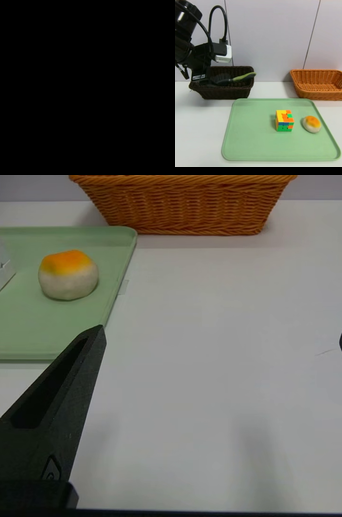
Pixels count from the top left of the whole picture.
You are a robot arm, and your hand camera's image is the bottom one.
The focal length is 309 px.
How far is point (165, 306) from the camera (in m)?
0.32
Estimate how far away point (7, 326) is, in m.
0.30
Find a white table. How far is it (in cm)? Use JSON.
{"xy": [249, 317], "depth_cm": 31.0}
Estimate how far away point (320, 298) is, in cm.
33.5
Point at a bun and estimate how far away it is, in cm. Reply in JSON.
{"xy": [68, 274], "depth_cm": 31.1}
